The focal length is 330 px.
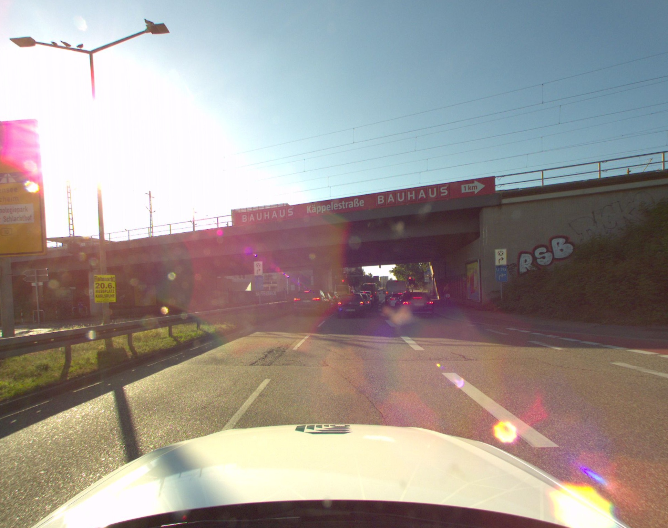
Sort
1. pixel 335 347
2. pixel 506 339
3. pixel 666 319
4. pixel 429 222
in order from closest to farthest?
pixel 335 347 < pixel 506 339 < pixel 666 319 < pixel 429 222

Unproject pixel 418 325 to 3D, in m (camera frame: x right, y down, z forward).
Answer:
(3.60, 2.64, 14.48)

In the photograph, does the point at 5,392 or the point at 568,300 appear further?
the point at 568,300

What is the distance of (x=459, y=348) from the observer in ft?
28.3

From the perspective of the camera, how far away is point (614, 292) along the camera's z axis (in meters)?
12.6

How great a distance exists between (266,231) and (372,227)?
25.9 feet

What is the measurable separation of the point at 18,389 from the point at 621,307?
1705cm

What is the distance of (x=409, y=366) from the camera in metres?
6.69

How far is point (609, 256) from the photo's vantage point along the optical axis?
15.7 meters

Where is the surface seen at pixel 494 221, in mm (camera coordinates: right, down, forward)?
(9414, -2408, 20590)

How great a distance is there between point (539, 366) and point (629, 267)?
10.2 meters

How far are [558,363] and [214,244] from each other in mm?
27152

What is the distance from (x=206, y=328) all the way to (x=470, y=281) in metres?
18.9

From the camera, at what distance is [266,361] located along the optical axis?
23.7ft

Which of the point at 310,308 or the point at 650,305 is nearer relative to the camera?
the point at 650,305

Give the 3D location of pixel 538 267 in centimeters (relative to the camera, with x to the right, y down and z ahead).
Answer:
(1159, 27, 1971)

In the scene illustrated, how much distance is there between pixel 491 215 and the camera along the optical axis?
2067 centimetres

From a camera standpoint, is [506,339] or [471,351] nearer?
[471,351]

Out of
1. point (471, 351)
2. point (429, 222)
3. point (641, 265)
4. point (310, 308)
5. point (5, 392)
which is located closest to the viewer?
point (5, 392)

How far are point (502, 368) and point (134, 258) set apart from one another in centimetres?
3429

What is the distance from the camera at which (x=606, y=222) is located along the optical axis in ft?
62.1

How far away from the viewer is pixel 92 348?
8346 mm

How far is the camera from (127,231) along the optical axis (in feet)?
97.0
